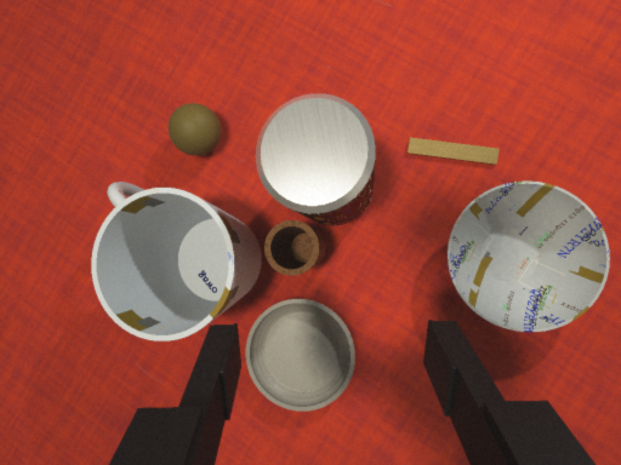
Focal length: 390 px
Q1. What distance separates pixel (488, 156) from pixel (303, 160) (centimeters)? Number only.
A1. 17.6

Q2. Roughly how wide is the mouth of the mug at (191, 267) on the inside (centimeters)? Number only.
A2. 9.1

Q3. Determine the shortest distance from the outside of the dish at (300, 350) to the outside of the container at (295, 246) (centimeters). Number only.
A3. 2.4

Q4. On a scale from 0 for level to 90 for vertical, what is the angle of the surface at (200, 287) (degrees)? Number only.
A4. 1

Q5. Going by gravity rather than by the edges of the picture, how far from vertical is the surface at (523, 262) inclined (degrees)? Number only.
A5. 90

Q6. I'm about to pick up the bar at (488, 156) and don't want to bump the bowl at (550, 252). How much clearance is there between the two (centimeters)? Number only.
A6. 3.3

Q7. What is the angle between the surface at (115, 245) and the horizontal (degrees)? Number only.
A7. 85

